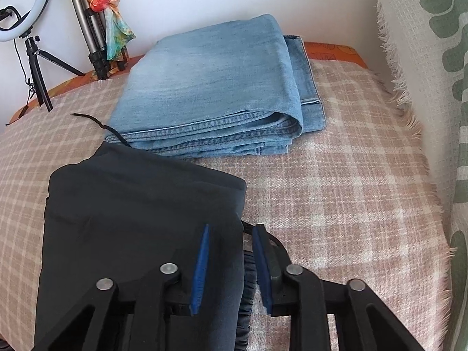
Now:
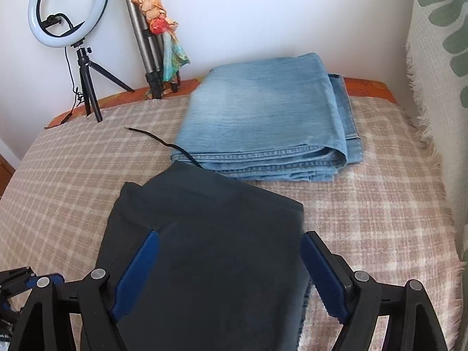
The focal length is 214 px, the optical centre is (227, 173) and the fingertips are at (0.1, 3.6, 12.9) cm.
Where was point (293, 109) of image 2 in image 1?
[238, 73]
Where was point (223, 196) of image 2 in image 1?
[151, 178]
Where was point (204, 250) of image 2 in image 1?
[127, 246]
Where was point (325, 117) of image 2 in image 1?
[275, 79]
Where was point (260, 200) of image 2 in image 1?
[190, 179]
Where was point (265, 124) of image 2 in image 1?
[204, 92]
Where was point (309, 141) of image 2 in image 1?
[251, 106]
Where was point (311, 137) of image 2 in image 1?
[255, 101]
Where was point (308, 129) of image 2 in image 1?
[253, 93]
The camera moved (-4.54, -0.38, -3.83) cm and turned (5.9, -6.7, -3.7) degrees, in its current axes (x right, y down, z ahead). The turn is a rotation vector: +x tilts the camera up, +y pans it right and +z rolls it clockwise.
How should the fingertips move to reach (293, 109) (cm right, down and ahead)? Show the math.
Same point in image 1: (238, 73)
Lens distortion: too large to triangulate
Depth: about 28.6 cm
Right of the camera: about 9.4 cm
Down from the camera: about -9.1 cm
Offset = (right, down, depth) - fingertips = (9.4, -9.1, 28.6) - (0.1, 3.6, 12.9) = (9.3, -12.7, 15.7) cm
Would the fingertips close on that exact spot? no
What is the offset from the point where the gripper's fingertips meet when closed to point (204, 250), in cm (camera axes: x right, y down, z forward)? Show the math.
Same point in image 1: (127, 246)
Lens distortion: too large to triangulate
Depth: about 19.2 cm
Right of the camera: about -2.2 cm
Down from the camera: about 7.4 cm
Offset = (right, down, depth) - fingertips = (-2.2, 7.4, 19.2) - (0.1, 3.6, 12.9) = (-2.3, 3.8, 6.3) cm
Would the fingertips close on that exact spot? no
